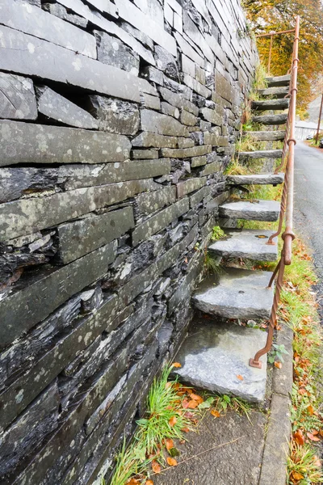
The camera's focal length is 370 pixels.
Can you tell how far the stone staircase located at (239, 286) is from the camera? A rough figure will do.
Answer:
117 in
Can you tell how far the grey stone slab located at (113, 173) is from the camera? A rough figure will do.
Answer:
66 in
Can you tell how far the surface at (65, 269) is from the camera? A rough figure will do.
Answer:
57 in
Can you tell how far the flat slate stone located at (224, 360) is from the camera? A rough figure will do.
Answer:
100 in
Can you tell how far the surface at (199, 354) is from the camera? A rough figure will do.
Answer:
103 in
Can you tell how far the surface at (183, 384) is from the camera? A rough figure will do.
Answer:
97 in
